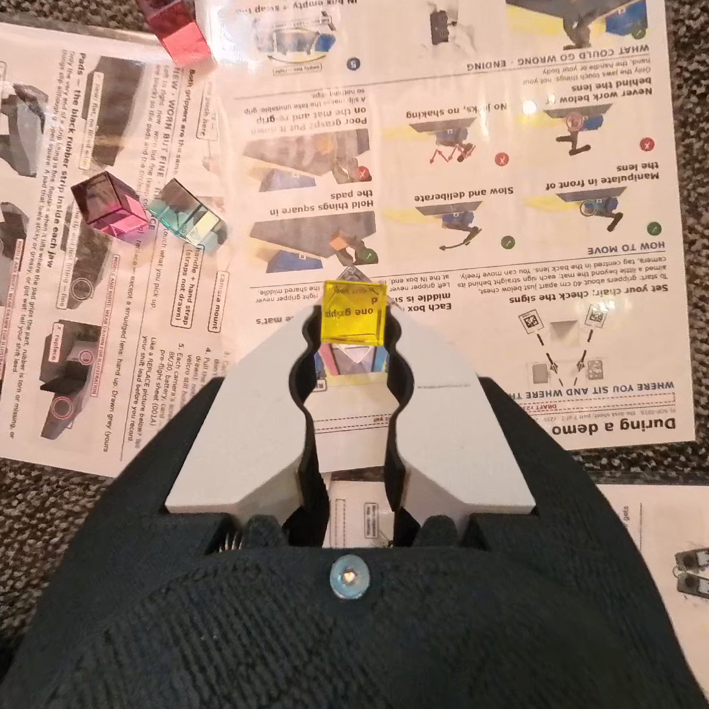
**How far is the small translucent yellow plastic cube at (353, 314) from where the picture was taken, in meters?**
0.143 meters

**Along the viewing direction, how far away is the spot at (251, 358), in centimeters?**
10.2 centimeters

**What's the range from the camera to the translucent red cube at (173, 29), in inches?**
7.7 inches

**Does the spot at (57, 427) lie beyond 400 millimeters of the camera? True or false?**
false

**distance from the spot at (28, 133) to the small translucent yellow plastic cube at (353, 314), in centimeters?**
25.9 centimeters

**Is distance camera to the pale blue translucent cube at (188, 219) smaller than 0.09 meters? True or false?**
false

